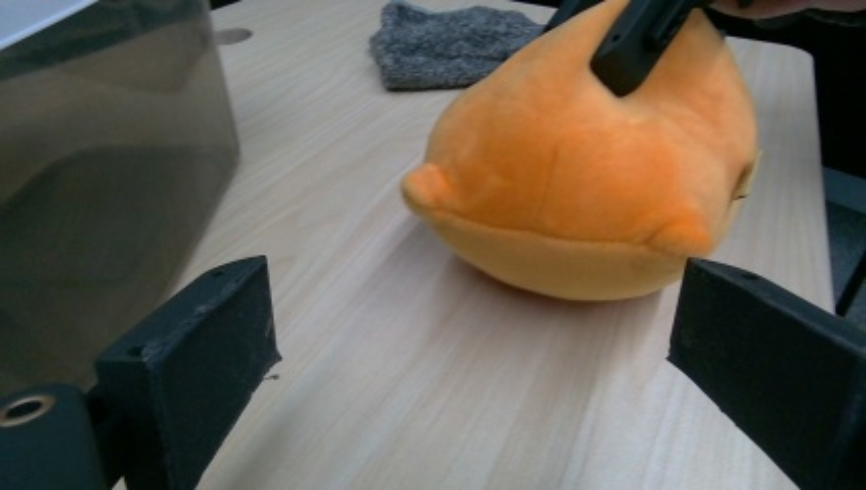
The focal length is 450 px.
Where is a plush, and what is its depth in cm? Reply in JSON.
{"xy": [574, 186], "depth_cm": 14.8}
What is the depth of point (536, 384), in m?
0.17
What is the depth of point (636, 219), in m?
0.14
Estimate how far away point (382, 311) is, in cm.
20.1
